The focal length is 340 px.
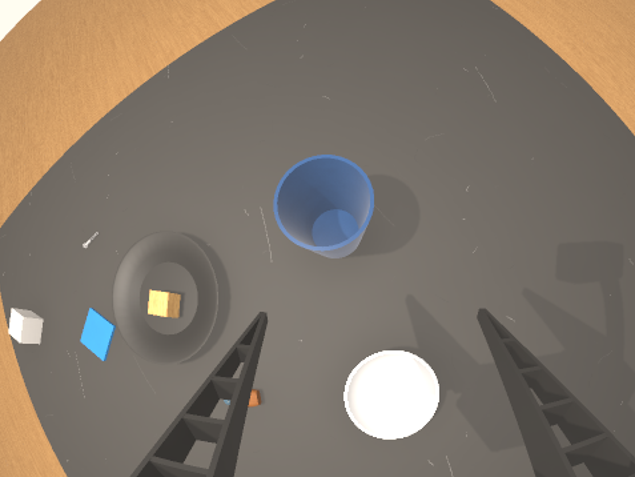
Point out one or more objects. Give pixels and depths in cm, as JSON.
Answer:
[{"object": "block", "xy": [164, 304], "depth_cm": 32.4}, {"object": "cube", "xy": [25, 327], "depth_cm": 34.6}, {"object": "bowl", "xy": [392, 395], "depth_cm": 29.5}, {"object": "tile", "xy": [97, 333], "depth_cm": 35.6}, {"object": "cup", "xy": [325, 205], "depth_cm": 33.6}]

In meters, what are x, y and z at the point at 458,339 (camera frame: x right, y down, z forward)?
(0.137, 0.101, 0.301)

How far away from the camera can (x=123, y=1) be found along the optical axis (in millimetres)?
1777

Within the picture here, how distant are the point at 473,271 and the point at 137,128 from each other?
474mm

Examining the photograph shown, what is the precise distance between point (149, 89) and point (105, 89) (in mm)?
1557

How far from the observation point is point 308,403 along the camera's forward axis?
1.014ft

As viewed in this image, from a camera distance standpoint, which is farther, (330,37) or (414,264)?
(330,37)

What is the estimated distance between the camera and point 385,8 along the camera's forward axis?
0.413 metres

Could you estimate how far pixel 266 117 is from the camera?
391 millimetres

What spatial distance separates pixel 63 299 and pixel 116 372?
0.460ft

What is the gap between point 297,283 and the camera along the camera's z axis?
0.339 m

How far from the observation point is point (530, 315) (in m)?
0.293

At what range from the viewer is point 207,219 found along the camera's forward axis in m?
0.371

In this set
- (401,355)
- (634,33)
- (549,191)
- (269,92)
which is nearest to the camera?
(401,355)

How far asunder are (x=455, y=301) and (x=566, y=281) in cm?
13.3

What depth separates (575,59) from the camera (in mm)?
1149

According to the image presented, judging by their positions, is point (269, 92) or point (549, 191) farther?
point (269, 92)

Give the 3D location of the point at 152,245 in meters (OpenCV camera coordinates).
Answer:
(-0.191, 0.011, 0.358)
